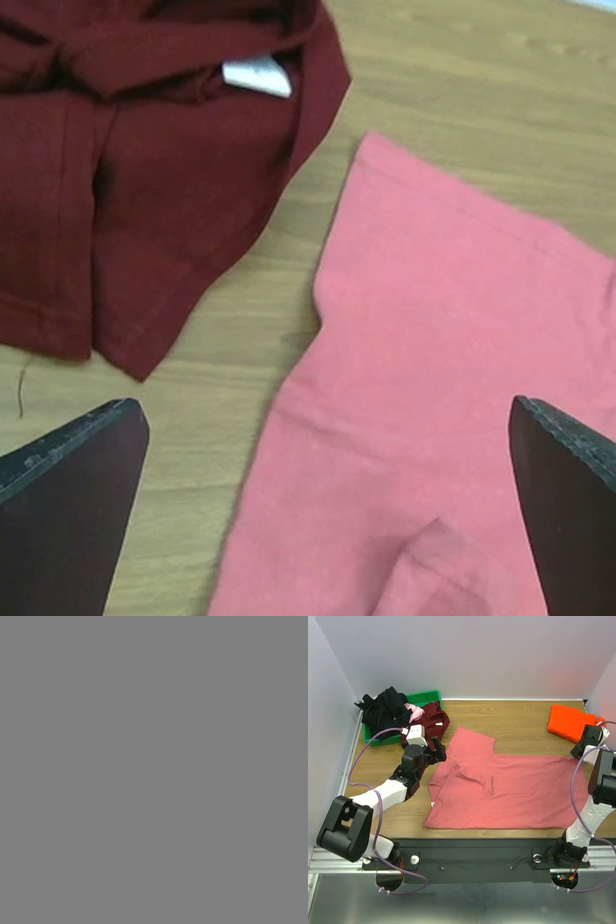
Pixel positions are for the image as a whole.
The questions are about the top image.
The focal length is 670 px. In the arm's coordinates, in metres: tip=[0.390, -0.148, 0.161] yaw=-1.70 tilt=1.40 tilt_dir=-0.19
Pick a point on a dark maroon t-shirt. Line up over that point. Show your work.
Dark maroon t-shirt: at (6, 174)
Where the gripper would land: (219, 540)
Offset right in the picture ~ -0.096 m
Offset up in the picture ~ 0.105 m
Picture right, in the arm's axes = (cos(yaw), sin(yaw)) = (cos(-1.70), sin(-1.70)) = (-0.129, -0.992)
Picture up, in the arm's axes = (-sin(yaw), cos(yaw)) = (0.992, -0.129)
Move = offset right * picture right + offset up * picture up = -0.096 * (-0.129, -0.992) + 0.105 * (0.992, -0.129) = (0.117, 0.082) m
Target = tip + move = (0.390, -0.148) + (0.117, 0.082) = (0.507, -0.066) m
Distance to move = sqrt(0.117**2 + 0.082**2) = 0.143 m
Already lined up (within 0.02 m)? 0.143 >= 0.02, so no
